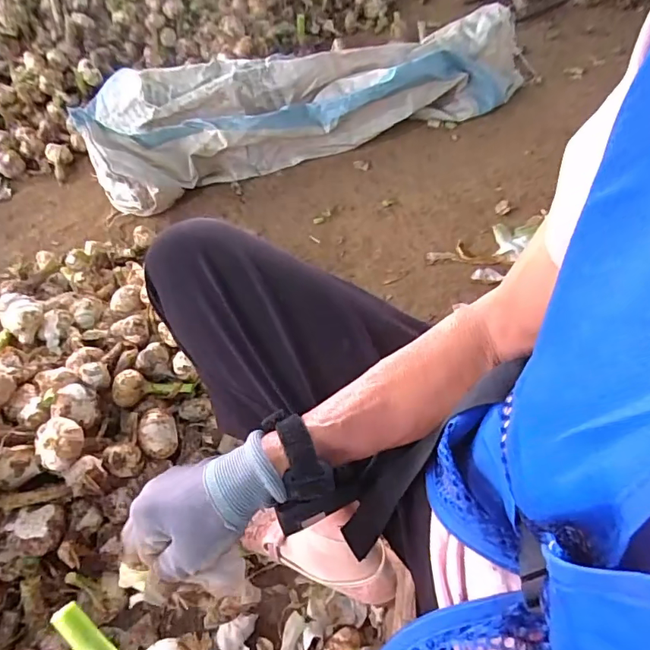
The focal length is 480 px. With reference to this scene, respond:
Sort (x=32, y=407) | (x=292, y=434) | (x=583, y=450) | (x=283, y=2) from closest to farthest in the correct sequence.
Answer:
(x=583, y=450) → (x=292, y=434) → (x=32, y=407) → (x=283, y=2)

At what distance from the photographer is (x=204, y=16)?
1.269 metres

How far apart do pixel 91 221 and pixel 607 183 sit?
104.5cm

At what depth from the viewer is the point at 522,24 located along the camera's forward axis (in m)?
1.374

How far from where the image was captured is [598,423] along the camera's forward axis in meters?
0.168

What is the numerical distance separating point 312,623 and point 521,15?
62.28 inches

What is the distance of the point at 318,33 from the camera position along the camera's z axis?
1431 millimetres

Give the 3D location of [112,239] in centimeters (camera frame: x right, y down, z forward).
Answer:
(-44.7, -17.8, 99.4)

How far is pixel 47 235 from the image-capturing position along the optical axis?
38.97 inches

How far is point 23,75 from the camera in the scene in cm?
117.3

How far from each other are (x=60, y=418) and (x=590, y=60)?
142.7 centimetres

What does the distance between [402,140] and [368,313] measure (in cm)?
82.7

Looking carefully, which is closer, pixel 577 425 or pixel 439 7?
pixel 577 425

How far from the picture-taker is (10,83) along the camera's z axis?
1174 mm

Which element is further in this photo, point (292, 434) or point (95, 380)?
point (95, 380)

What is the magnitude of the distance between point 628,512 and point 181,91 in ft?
3.661

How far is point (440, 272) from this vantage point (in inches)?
35.18

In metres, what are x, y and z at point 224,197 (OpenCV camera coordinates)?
(-0.219, -0.274, 1.042)

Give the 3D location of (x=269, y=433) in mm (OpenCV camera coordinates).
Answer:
(-42, 81, 353)

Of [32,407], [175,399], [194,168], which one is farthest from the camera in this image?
[194,168]

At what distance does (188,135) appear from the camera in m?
0.982

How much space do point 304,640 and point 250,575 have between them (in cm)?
9.8

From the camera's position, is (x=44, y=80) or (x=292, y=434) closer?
(x=292, y=434)
